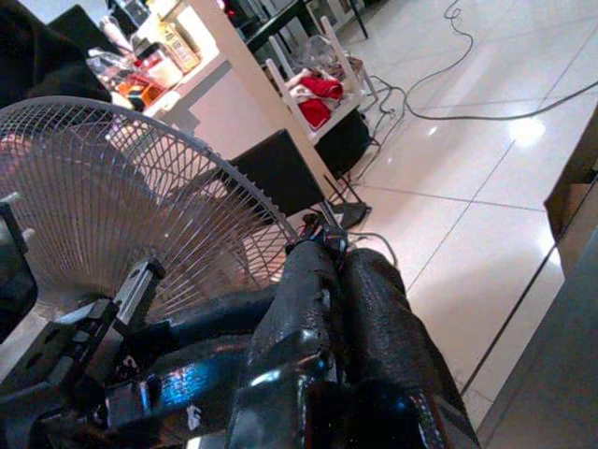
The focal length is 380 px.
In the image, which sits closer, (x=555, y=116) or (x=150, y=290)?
(x=150, y=290)

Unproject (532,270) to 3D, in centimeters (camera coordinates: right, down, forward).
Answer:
(55.2, 11.5, 89.3)

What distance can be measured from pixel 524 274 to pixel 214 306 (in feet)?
3.14

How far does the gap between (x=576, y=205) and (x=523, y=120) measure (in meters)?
0.57

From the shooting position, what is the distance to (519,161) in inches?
43.26

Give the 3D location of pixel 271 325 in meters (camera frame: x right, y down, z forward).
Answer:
(-0.005, 0.018, 0.065)

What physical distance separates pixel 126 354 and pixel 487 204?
112.1 cm

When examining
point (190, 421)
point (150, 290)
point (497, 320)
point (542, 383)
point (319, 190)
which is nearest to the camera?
point (190, 421)

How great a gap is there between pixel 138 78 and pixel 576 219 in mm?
1246

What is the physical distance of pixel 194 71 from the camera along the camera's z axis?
4.145ft

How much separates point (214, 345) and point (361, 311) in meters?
0.06

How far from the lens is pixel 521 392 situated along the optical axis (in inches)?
12.78

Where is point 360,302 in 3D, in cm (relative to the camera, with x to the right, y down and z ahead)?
(1.2, 1.6, 7.3)

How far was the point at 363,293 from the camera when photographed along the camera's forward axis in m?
0.08

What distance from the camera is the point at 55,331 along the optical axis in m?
0.13

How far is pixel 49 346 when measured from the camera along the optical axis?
11.9 centimetres

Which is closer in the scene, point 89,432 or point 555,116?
point 89,432

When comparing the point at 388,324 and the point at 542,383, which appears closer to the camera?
the point at 388,324

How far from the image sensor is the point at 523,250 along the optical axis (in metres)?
0.94

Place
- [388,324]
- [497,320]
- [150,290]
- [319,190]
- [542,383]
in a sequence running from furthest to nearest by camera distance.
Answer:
1. [497,320]
2. [319,190]
3. [542,383]
4. [150,290]
5. [388,324]

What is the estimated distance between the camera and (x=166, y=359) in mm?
114

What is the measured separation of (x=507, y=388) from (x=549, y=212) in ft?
1.62

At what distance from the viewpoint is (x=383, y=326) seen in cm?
6.5
